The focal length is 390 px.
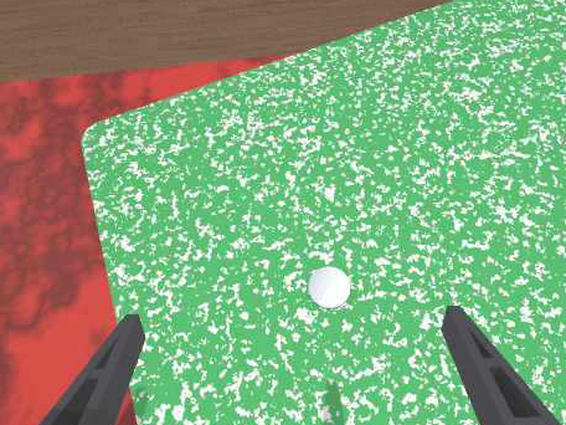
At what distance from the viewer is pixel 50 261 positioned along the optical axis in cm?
23.2

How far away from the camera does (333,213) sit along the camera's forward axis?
0.229 metres

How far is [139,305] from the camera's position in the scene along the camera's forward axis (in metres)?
0.216

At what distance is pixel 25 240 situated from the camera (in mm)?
239

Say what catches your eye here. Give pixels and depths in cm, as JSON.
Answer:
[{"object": "coin", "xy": [329, 287], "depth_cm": 20.9}]

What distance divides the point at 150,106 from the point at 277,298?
0.160 metres

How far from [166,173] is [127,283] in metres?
0.071

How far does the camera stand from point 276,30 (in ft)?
4.940

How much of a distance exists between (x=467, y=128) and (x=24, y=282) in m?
0.279

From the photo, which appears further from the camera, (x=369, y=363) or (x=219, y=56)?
(x=219, y=56)

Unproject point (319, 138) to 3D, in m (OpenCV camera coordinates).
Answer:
(0.024, -0.047, 0.251)

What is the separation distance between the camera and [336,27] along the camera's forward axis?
58.52 inches

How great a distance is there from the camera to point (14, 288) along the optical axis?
22.7 cm

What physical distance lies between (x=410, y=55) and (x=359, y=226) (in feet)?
0.447

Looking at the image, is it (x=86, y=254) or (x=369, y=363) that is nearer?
(x=369, y=363)

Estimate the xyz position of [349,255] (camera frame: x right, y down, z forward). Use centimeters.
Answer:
(3.7, 2.4, 21.8)

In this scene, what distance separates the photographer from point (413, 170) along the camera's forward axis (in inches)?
9.29
